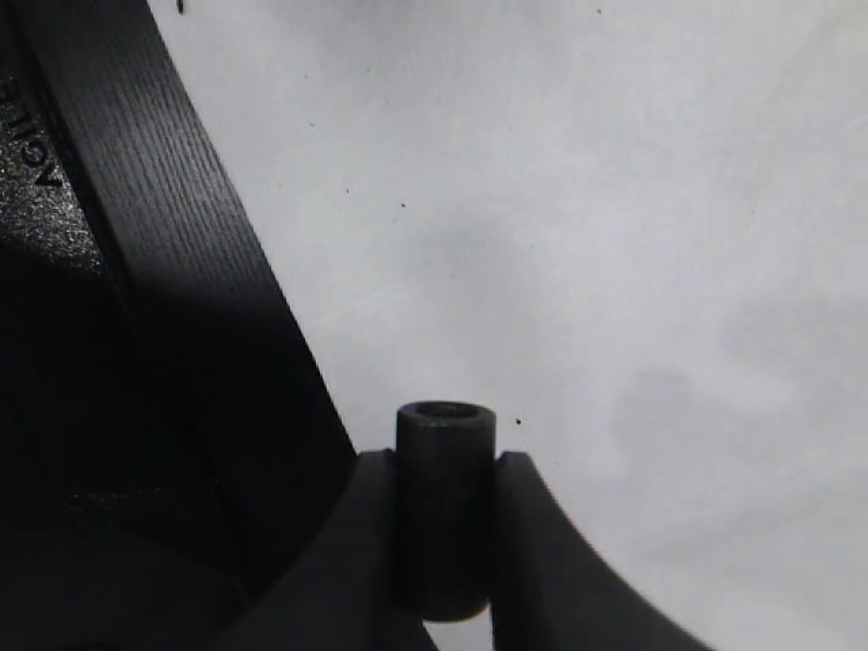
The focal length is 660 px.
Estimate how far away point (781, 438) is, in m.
0.275
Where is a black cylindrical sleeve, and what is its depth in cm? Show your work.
Position in the image: (445, 516)
Edge pixels: (442, 621), (446, 402)
Apparent span = sqrt((446 - 442)^2 + (621 - 402)^2) = 219 px
Actual span ≈ 3.5 cm
Depth = focal length * actual span / apparent span = 660 * 3.5 / 219 = 10.5 cm
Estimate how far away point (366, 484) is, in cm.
10.1
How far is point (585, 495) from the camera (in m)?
0.284
